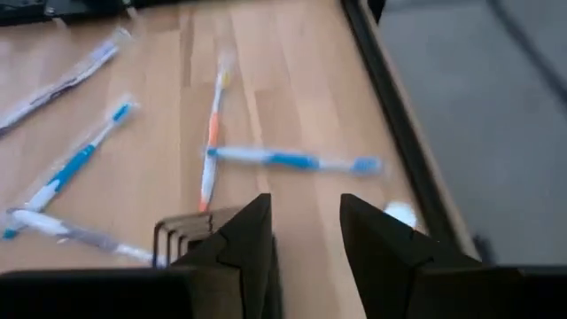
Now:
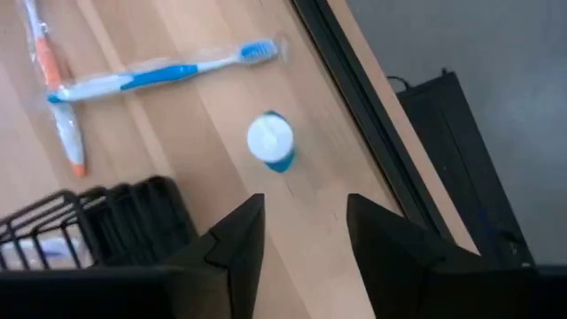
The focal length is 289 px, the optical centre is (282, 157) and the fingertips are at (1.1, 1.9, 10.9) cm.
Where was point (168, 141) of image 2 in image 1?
[279, 208]
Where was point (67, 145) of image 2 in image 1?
[203, 187]
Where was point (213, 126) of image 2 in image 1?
[318, 207]
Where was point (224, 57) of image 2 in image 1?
[340, 163]
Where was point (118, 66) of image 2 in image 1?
[259, 147]
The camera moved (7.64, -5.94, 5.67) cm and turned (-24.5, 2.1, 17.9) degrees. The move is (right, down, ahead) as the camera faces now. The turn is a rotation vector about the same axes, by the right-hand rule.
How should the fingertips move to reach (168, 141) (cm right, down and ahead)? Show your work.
Match in image 1: (279, 208)
Lens distortion: small
With the camera's turn undone = (279, 208) rotated by (24.5, -2.1, -17.9) degrees = (265, 84)
Parallax in x = 265 − 168 = 97 px
Pixels from centre = 265 − 282 = -17 px
Depth = (focal length × move right − pixels from centre × move ahead) / parallax = (289 × 7.64 − (-17) × 5.67) / 97 = (2207.96 − (-96.39)) / 97 = 2304.35 / 97 = 23.8 cm
Right of the camera = (x − centre x) × depth / focal length = (168 − 282) × 23.8 / 289 = -9.4 cm
Down from the camera = (y − centre y) × depth / focal length = (141 − 157) × 23.8 / 289 = -1.3 cm
From the fingertips = (right, down, depth) − fingertips = (-9.4, -1.3, 23.8) − (1.1, 1.9, 10.9) = (-10.5, -3.2, 12.9) cm
Between the fingers? no
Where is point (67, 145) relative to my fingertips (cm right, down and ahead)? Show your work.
Match in image 1: (203, 187)
Lens distortion: small
With the camera's turn undone = (203, 187) rotated by (24.5, -2.1, -17.9) degrees = (183, 88)
Parallax in x = 183 − 67 = 116 px
Pixels from centre = 183 − 282 = -99 px
Depth = (focal length × move right − pixels from centre × move ahead) / parallax = (289 × 7.64 − (-99) × 5.67) / 116 = (2207.96 − (-561.33)) / 116 = 2769.29 / 116 = 23.9 cm
Right of the camera ≈ -18.0 cm
Down from the camera ≈ -0.9 cm
From the fingertips = (right, down, depth) − fingertips = (-18.0, -0.9, 23.9) − (1.1, 1.9, 10.9) = (-19.1, -2.8, 13.0) cm
Between the fingers? no
